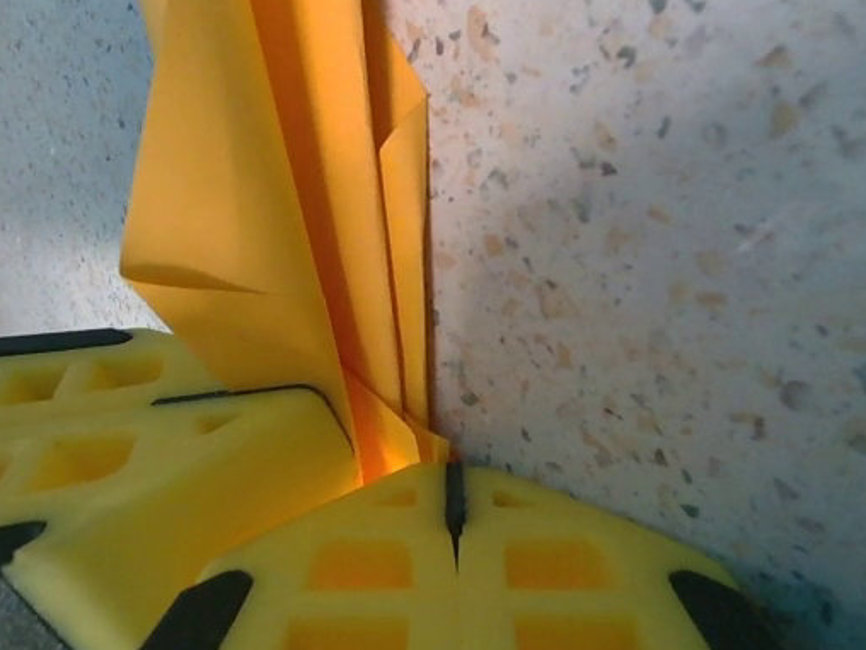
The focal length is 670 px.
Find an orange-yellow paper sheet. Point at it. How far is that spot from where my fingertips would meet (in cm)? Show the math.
Where the fingertips would meet: pixel (459, 498), depth ≈ 9.3 cm
Orange-yellow paper sheet: pixel (278, 208), depth ≈ 8.2 cm
Ahead = object depth − fingertip depth = 8.2 − 9.3 = -1.1 cm
Right of the fingertips ≈ -2.2 cm
Down from the fingertips ≈ -4.0 cm
Distance = √(ahead² + right² + down²) = √((-1.1)² + (-2.2)² + (-4.0)²) = 4.7 cm
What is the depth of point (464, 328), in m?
0.086
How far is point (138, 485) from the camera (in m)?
0.071
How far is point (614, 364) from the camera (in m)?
0.069
